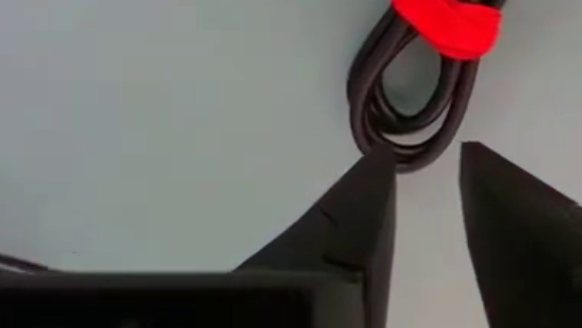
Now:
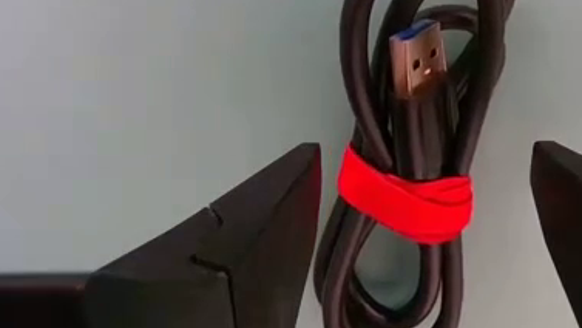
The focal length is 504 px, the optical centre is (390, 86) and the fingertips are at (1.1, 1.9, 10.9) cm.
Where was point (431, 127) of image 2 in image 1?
out of view
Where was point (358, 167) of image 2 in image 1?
out of view
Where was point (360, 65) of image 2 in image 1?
out of view
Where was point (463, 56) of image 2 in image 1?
out of view
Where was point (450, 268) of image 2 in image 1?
[463, 84]
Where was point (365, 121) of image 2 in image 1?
out of view
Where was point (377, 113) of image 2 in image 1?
out of view
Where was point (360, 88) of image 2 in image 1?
out of view
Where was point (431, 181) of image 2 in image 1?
[472, 3]
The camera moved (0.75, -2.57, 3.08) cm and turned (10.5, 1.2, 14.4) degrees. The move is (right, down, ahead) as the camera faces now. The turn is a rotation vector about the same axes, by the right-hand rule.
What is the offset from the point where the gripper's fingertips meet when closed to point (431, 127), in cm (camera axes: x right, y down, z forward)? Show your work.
Match in image 1: out of view, so can't triangulate
Depth ≈ 10.7 cm
Right of the camera = (x − centre x) × depth ÷ focal length = (431 − 390) × 10.7 ÷ 504 = 0.9 cm
Down from the camera = (y − centre y) × depth ÷ focal length = (127 − 86) × 10.7 ÷ 504 = 0.9 cm
Offset = (right, down, depth) − fingertips = (0.9, 0.9, 10.7) − (1.1, 1.9, 10.9) = (-0.2, -1.0, -0.2) cm
Would closing now pinch that exact spot? yes
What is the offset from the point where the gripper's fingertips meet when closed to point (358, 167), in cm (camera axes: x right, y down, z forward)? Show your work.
Match in image 1: out of view, so can't triangulate
Depth ≈ 11.2 cm
Right of the camera = (x − centre x) × depth ÷ focal length = (358 − 390) × 11.2 ÷ 504 = -0.7 cm
Down from the camera = (y − centre y) × depth ÷ focal length = (167 − 86) × 11.2 ÷ 504 = 1.8 cm
Offset = (right, down, depth) − fingertips = (-0.7, 1.8, 11.2) − (1.1, 1.9, 10.9) = (-1.8, -0.1, 0.3) cm
Would closing now pinch that exact spot? yes
